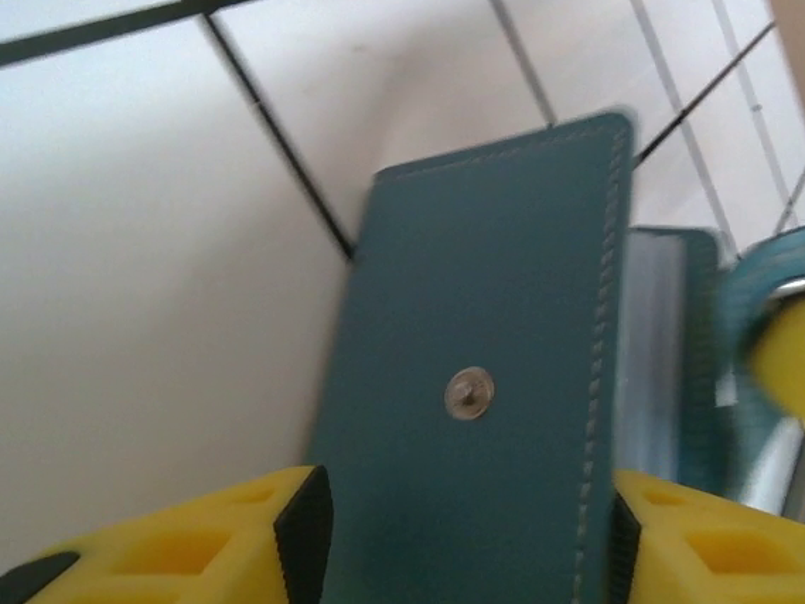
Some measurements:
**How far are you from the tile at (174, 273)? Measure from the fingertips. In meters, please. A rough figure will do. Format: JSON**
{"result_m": 0.07}

